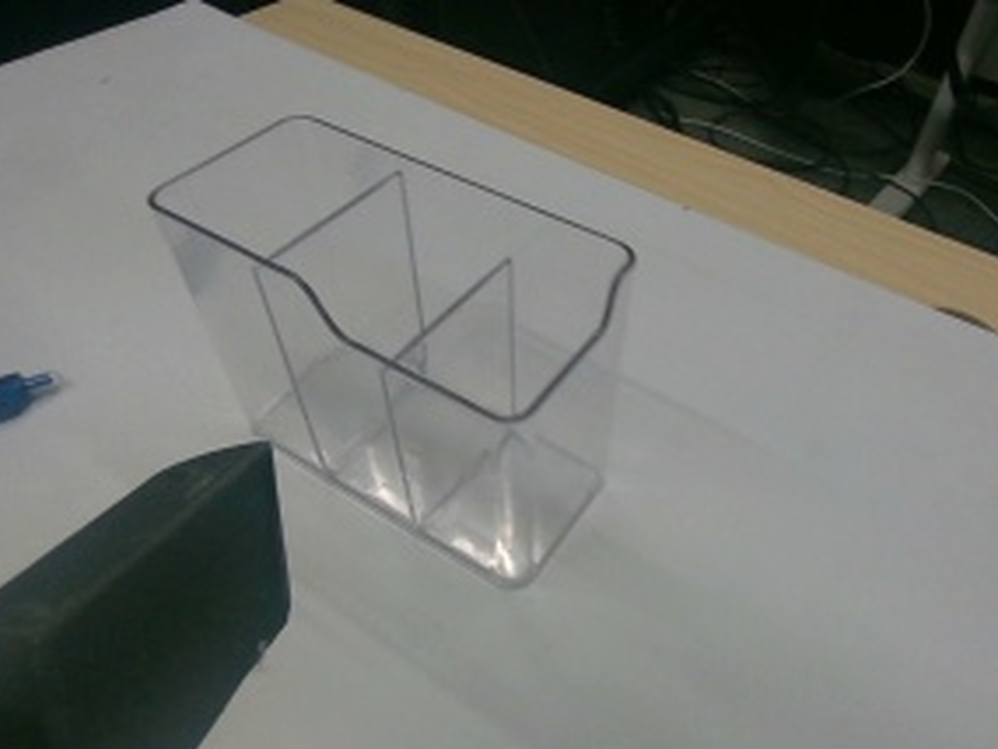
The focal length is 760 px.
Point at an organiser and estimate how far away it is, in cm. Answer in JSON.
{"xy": [407, 299], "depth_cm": 26.1}
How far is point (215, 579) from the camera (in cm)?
7.3
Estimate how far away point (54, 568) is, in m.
0.062
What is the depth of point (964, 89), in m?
1.399
